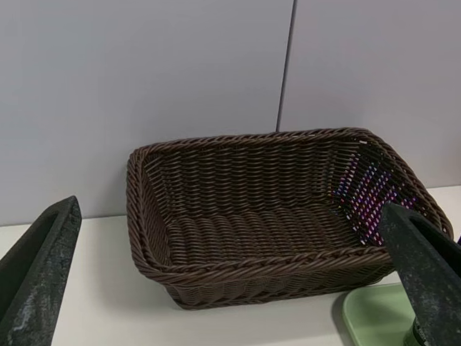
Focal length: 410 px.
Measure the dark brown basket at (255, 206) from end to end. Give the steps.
Real size ≈ 29.5 cm
Edge pixels: (129, 230), (434, 201)
Size in pixels = √((434 − 129)² + (230 − 201)²) = 306 px
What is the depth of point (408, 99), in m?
0.468
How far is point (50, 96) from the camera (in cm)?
41.6
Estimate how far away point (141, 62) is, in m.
0.404
